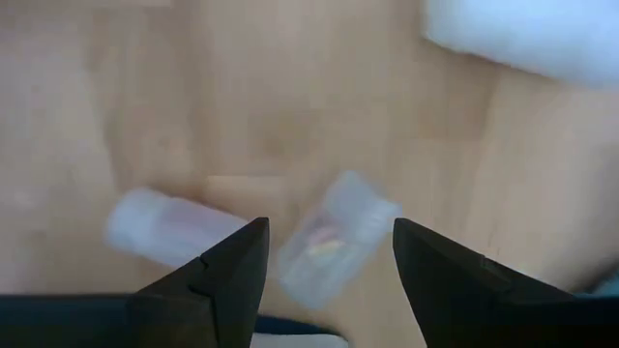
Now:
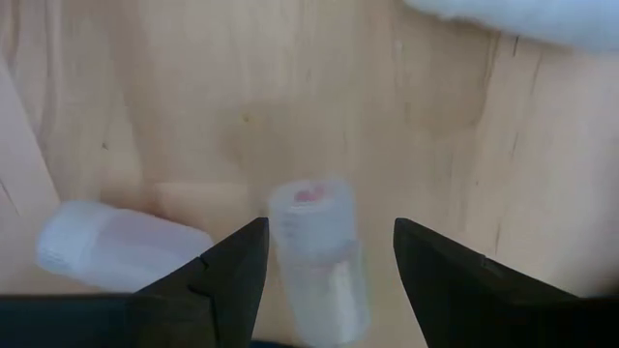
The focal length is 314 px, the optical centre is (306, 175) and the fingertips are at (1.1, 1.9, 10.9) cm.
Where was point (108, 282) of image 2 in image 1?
[166, 257]
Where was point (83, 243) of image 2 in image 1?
[147, 223]
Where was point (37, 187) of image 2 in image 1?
[101, 175]
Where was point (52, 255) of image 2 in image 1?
[121, 236]
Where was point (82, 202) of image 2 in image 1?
[143, 189]
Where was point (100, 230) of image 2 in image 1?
[158, 216]
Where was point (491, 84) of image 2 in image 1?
[493, 105]
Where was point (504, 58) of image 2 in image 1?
[504, 86]
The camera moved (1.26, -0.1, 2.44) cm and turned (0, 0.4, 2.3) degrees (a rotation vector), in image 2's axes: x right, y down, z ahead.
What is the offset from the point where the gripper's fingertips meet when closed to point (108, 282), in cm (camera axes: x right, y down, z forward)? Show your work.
Same point in image 1: (166, 257)
Lens distortion: small
With the camera's turn undone = (166, 257) rotated by (0, -0.4, -2.3) degrees = (167, 263)
Parallax in x = 167 - 108 = 59 px
Pixels from centre = 167 - 306 = -139 px
Depth = (focal length × move right - pixels from centre × move ahead) / parallax = (314 × 1.26 - (-139) × 2.44) / 59 = (395.64 - (-339.16)) / 59 = 734.8 / 59 = 12.5 cm
Right of the camera = (x - centre x) × depth / focal length = (108 - 306) × 12.5 / 314 = -7.9 cm
Down from the camera = (y - centre y) × depth / focal length = (282 - 175) × 12.5 / 314 = 4.3 cm
From the fingertips = (right, down, depth) - fingertips = (-7.9, 4.3, 12.5) - (1.1, 1.9, 10.9) = (-9.0, 2.4, 1.6) cm
Between the fingers? no
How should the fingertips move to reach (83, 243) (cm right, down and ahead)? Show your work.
Same point in image 1: (147, 223)
Lens distortion: small
With the camera's turn undone = (147, 223) rotated by (0, -0.4, -2.3) degrees = (146, 230)
Parallax in x = 146 - 83 = 63 px
Pixels from centre = 146 - 306 = -160 px
Depth = (focal length × move right - pixels from centre × move ahead) / parallax = (314 × 1.26 - (-160) × 2.44) / 63 = (395.64 - (-390.4)) / 63 = 786.04 / 63 = 12.5 cm
Right of the camera = (x - centre x) × depth / focal length = (83 - 306) × 12.5 / 314 = -8.9 cm
Down from the camera = (y - centre y) × depth / focal length = (243 - 175) × 12.5 / 314 = 2.7 cm
From the fingertips = (right, down, depth) - fingertips = (-8.9, 2.7, 12.5) - (1.1, 1.9, 10.9) = (-10.0, 0.8, 1.6) cm
Between the fingers? no
